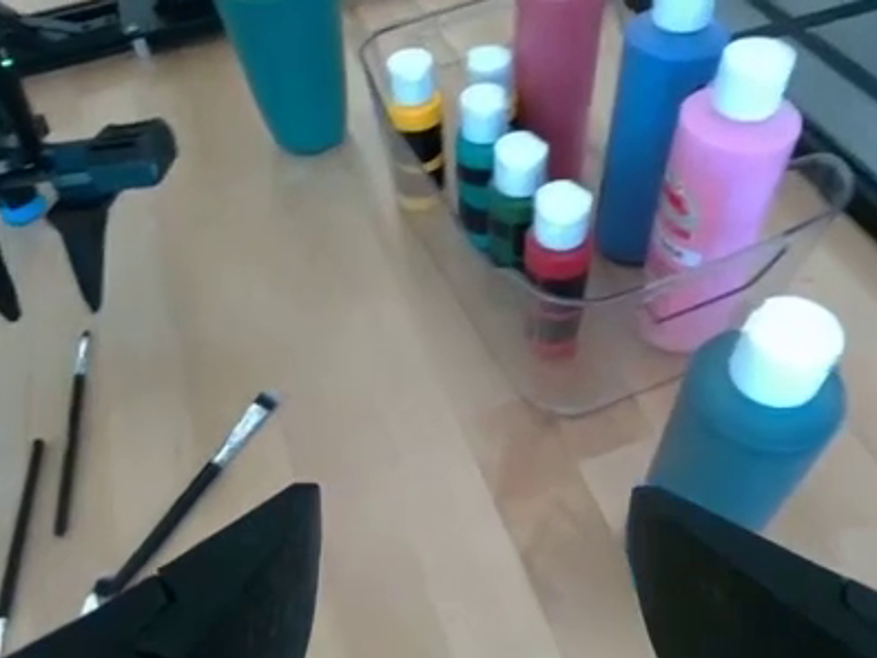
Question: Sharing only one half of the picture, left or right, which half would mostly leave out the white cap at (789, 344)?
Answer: left

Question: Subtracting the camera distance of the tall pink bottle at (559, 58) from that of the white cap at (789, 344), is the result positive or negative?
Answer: negative

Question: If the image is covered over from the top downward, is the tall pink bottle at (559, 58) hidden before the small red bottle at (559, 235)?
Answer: yes

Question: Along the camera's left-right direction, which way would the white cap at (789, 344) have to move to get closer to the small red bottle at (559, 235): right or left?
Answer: left

